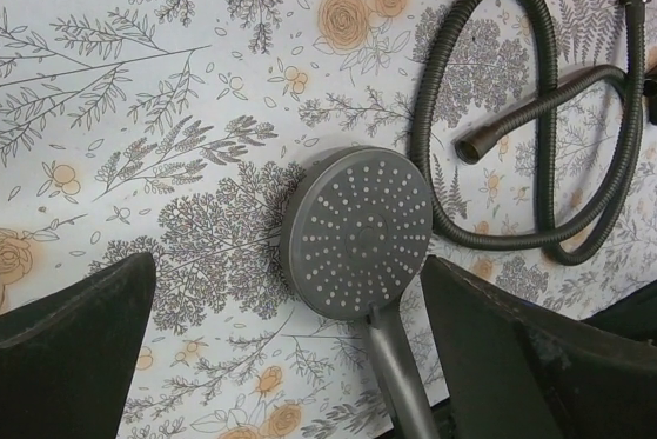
I want to add a text label beside the handle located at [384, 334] on its side facing the gripper. Should it go to the left or right of the handle?
[1] right
[2] left
2
Suppose the handle were carried across to the other side of the gripper. Would the gripper then be to the right of it, as the camera sees it?
[1] no
[2] yes
2
